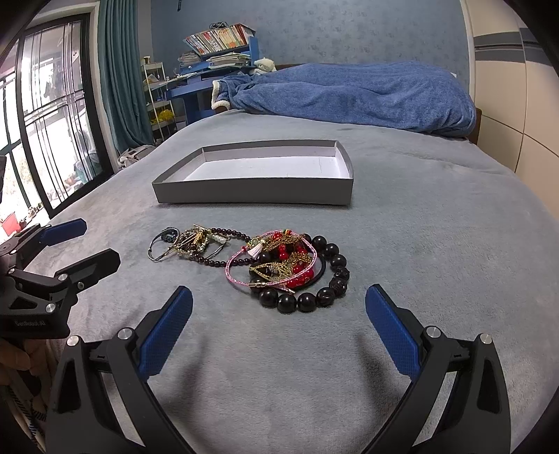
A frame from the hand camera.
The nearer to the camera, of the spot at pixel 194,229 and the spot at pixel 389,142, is the spot at pixel 194,229.
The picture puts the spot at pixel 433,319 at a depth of 12.7 cm.
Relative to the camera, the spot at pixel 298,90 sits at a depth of 94.5 cm.
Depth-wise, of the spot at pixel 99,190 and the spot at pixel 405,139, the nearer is the spot at pixel 99,190.
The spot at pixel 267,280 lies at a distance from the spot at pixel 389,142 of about 58.2 cm.
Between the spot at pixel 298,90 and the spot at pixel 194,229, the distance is 102.8 cm.
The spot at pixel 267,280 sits 17.1 cm from the camera.
